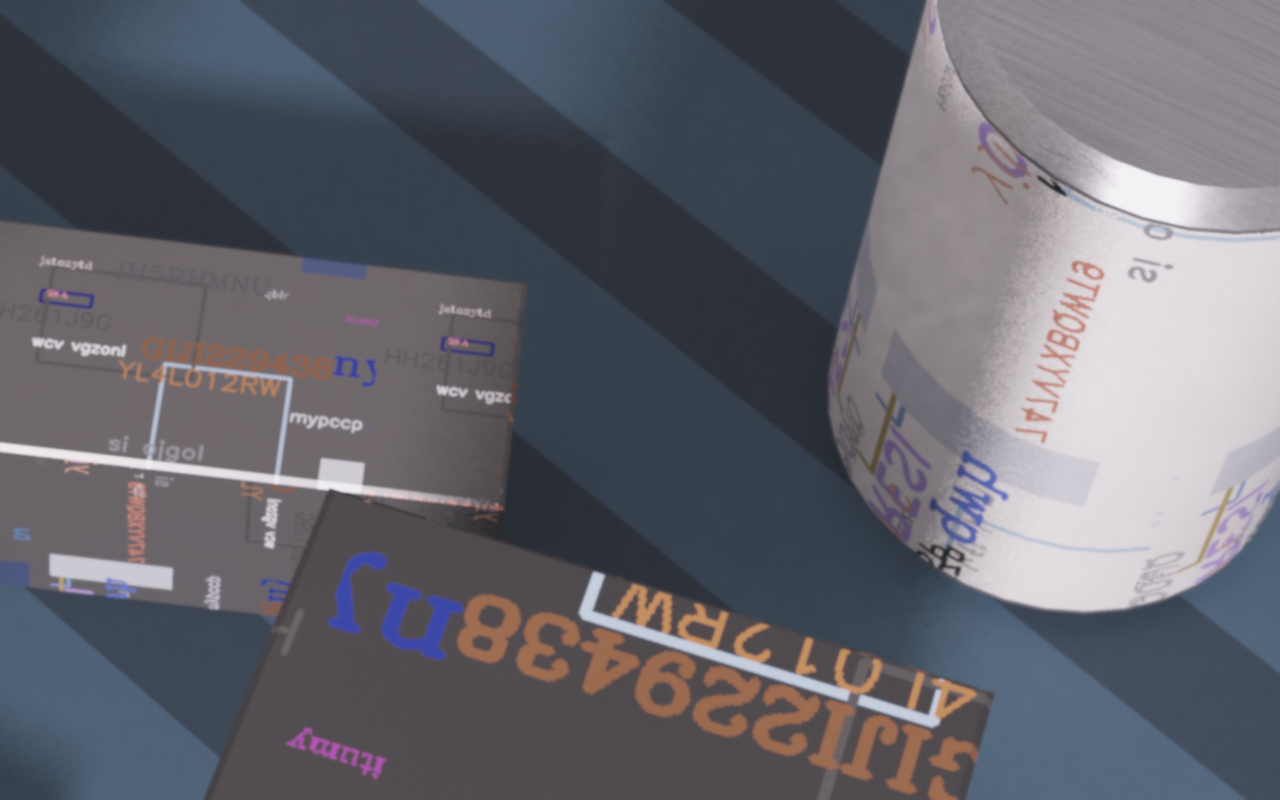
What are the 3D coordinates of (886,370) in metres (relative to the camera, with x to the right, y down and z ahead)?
(0.037, -0.004, 0.611)

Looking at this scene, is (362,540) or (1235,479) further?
(1235,479)

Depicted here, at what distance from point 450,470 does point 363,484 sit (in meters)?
0.013

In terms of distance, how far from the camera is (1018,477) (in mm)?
602

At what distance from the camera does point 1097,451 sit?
0.591 metres

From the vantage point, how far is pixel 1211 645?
63.4 centimetres

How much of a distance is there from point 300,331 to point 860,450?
0.300 ft

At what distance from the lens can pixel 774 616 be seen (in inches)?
24.73

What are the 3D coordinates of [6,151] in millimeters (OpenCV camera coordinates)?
(-103, -40, 660)

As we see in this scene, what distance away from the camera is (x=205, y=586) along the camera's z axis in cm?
61.2

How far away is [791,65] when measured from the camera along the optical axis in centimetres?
68.8

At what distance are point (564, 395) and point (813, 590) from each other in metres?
0.052

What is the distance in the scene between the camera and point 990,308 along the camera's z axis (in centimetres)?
57.7

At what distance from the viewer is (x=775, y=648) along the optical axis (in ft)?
1.305

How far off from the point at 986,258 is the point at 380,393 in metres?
0.092

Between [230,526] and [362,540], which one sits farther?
[230,526]

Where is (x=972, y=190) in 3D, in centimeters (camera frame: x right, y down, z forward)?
(4.6, -2.9, 56.4)

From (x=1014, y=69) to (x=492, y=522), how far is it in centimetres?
10.4

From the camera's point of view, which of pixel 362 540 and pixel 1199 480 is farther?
pixel 1199 480

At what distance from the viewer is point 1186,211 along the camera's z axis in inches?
21.43

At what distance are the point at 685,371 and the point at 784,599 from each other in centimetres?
4.4
